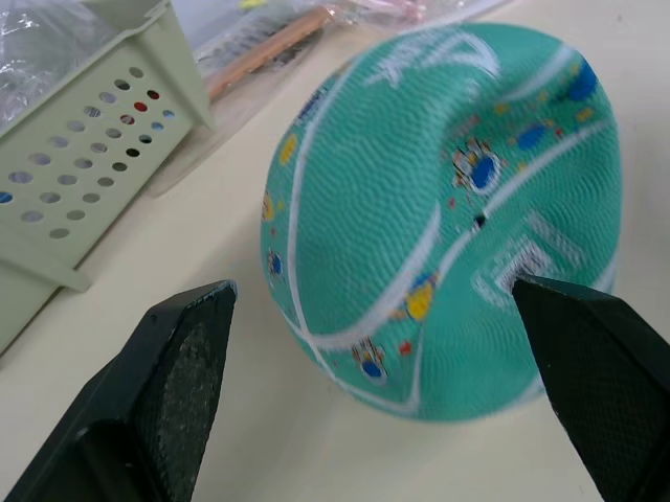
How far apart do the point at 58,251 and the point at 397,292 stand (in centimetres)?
27.0

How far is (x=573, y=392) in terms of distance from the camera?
78mm

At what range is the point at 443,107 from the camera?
4.18 inches

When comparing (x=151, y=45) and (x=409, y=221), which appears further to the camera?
(x=151, y=45)

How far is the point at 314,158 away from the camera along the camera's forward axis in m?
0.119

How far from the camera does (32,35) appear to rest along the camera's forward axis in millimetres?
309

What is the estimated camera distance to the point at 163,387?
6.2 centimetres

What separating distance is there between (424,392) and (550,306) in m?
0.051

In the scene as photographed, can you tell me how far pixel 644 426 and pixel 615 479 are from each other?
1.3 centimetres

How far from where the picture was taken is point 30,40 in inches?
12.05

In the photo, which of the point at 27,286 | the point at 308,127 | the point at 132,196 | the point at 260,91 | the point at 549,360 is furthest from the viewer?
the point at 260,91

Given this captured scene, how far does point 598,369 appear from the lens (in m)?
0.070

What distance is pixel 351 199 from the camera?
10.9 centimetres

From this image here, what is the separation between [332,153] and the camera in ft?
0.378

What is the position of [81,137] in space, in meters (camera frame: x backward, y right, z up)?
(-0.289, -0.179, 0.079)

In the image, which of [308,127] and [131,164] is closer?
[308,127]

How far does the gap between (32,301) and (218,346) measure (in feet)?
0.834

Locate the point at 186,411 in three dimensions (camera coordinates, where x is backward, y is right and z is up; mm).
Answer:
(-69, -25, -27)

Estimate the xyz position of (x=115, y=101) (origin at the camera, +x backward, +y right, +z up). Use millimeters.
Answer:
(-310, -166, 112)

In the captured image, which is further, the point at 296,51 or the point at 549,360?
the point at 296,51

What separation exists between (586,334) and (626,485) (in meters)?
0.024

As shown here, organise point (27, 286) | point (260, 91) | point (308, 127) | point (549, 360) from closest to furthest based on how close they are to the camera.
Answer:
1. point (549, 360)
2. point (308, 127)
3. point (27, 286)
4. point (260, 91)

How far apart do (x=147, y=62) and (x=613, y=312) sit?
0.365 meters
